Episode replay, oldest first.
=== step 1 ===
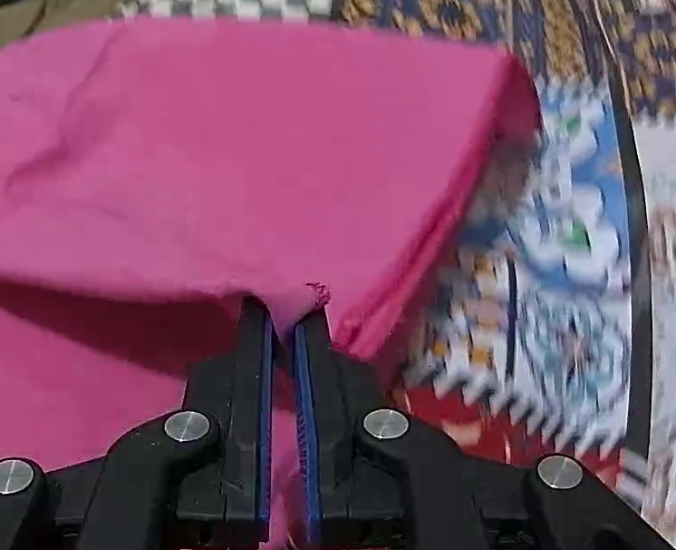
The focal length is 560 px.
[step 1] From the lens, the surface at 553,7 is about thirteen inches away.
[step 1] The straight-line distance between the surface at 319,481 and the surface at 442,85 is seven inches.
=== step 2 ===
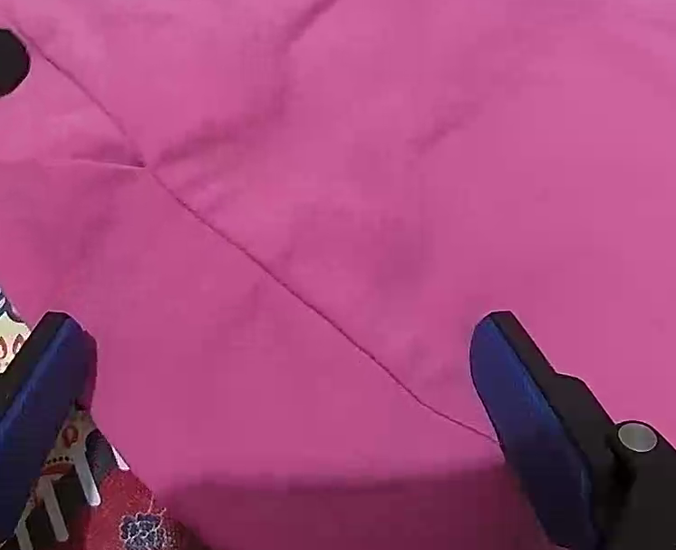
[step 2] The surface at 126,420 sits four inches from the camera.
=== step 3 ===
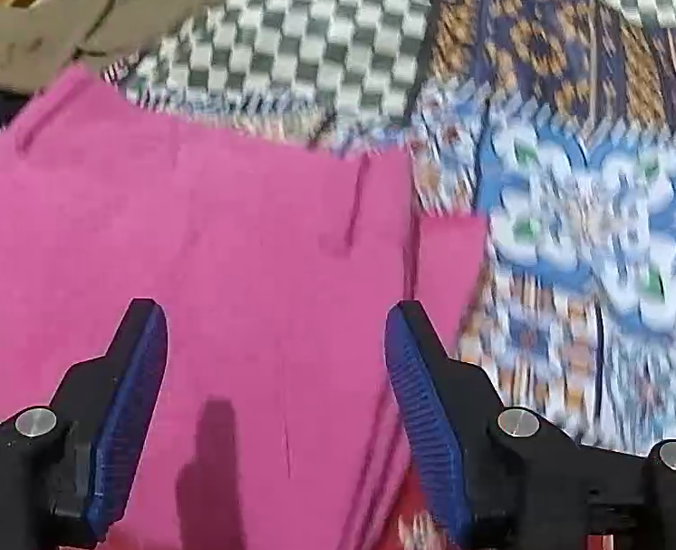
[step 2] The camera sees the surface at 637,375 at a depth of four inches.
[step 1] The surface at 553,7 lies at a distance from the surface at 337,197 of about ten inches.
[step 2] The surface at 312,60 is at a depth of five inches.
